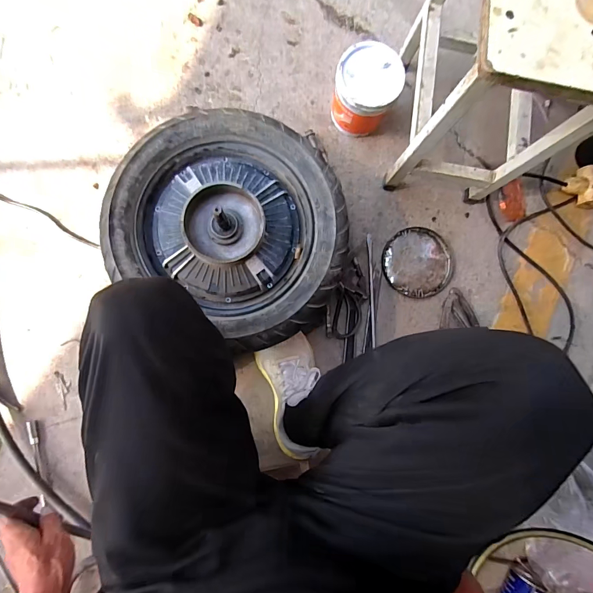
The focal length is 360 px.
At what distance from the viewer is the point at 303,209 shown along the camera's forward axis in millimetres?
569

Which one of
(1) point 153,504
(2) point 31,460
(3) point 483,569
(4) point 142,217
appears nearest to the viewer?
(1) point 153,504

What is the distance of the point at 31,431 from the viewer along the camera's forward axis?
0.625 meters

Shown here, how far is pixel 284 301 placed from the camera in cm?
54.2

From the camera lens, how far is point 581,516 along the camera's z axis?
2.233 feet

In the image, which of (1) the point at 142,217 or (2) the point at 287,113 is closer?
(1) the point at 142,217

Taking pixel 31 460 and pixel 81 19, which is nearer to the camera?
pixel 31 460

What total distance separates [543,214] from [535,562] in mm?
719

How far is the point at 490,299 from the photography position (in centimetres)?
77.2

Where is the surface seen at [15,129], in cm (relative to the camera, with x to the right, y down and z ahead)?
(-55.5, -32.9, 71.8)

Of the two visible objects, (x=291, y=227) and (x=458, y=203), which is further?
(x=458, y=203)

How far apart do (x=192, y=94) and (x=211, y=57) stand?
9.0 centimetres

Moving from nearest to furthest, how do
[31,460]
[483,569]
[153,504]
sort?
1. [153,504]
2. [31,460]
3. [483,569]

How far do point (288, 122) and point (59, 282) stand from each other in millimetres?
558

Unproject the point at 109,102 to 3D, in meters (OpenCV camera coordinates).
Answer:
(-0.377, -0.391, 0.735)

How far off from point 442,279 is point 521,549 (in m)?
0.588

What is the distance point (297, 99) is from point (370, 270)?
38.9cm

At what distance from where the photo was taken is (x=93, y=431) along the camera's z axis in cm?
34.4

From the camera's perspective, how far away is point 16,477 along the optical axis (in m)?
0.618

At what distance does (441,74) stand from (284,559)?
0.880 m

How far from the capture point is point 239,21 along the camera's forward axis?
77.5 cm

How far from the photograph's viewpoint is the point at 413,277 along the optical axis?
75.2cm

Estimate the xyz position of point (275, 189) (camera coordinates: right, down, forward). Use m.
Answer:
(-0.033, -0.162, 0.556)
